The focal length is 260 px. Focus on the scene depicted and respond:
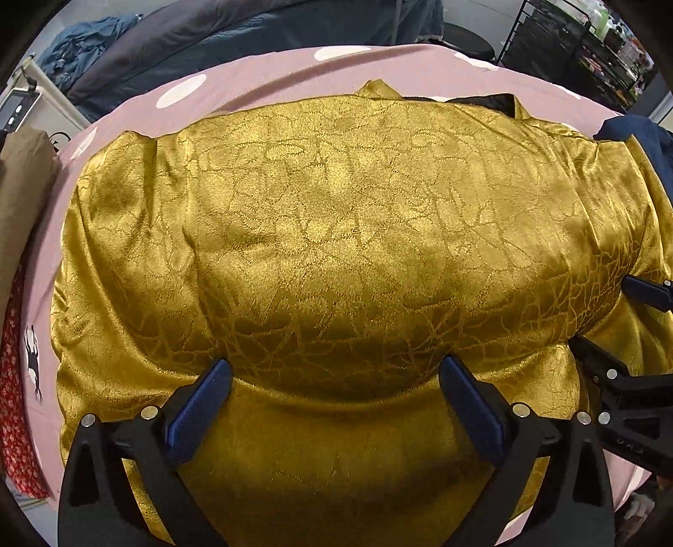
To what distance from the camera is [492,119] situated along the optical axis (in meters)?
0.106

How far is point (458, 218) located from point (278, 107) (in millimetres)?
97

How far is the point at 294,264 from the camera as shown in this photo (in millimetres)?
89

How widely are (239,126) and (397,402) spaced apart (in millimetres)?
144

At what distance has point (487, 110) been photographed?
0.107 metres

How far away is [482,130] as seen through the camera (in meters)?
0.104

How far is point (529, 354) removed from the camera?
10.0cm

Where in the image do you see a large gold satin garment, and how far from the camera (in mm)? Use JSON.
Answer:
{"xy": [336, 235], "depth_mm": 90}

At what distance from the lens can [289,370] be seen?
3.87 inches

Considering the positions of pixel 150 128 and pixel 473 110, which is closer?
pixel 473 110

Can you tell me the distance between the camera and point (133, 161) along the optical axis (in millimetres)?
83

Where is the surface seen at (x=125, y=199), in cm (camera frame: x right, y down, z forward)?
(-9.2, -3.7, 8.1)

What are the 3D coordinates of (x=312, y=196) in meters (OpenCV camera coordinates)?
(-0.009, -0.032, 0.092)

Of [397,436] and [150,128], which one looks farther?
[150,128]

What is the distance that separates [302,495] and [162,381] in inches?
3.11

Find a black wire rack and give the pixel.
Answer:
(567, 38)

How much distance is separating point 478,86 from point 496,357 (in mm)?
292

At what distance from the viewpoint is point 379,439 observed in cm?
9.4
